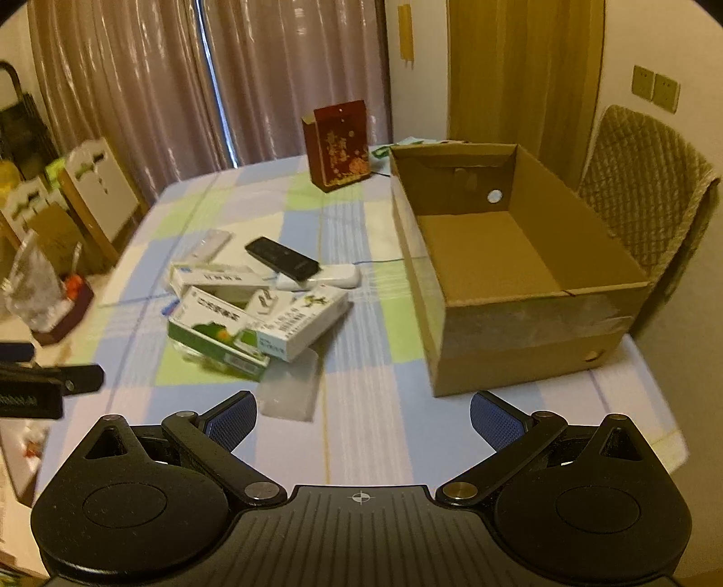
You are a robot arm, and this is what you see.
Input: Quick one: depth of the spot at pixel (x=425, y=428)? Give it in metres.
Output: 0.300
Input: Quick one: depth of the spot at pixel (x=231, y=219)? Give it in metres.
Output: 0.594
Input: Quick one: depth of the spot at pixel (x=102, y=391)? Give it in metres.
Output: 0.348
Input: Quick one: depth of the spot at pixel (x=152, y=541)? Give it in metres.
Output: 0.037
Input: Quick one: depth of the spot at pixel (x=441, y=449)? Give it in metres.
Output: 0.284
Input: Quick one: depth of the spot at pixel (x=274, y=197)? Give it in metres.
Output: 0.631
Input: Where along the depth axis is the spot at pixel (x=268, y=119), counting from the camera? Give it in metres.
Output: 1.405
